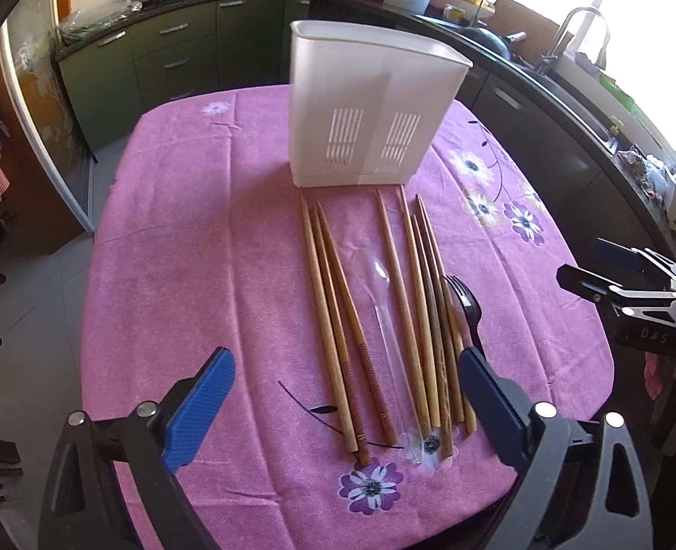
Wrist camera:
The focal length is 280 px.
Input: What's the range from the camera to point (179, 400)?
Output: 7.3 cm
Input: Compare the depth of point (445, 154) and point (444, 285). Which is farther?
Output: Point (445, 154)
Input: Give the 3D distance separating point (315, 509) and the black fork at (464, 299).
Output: 21.1 cm
